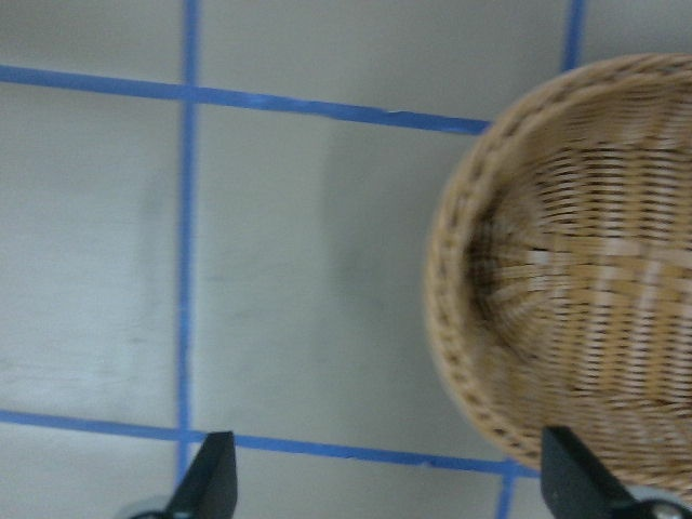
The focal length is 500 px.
Is the camera more than 20 cm away from point 144,466?
yes
Please verify whether the lens is less than 26 cm from point 185,493.
yes
depth of point 396,477
Measure in cm. Digits only.
37.0
Is point 10,150 less than 50 cm from the camera?
yes
Now find how far point 394,175 is from point 396,477. Measure in cm. Digits only.
21.9
